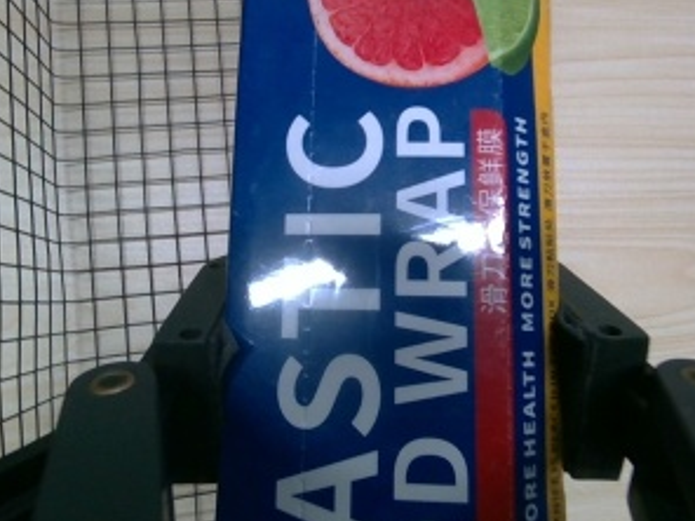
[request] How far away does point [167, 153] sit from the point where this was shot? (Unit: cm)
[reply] ~23.8 cm.
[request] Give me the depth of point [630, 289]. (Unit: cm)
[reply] ~27.1 cm.
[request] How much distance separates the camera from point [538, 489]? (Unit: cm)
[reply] ~7.0 cm.
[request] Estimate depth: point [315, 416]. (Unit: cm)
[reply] ~6.9 cm.
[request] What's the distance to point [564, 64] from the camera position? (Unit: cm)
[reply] ~27.8 cm.
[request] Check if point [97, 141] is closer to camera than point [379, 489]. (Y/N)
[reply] N.
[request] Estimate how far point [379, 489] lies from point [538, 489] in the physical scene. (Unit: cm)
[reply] ~2.2 cm.
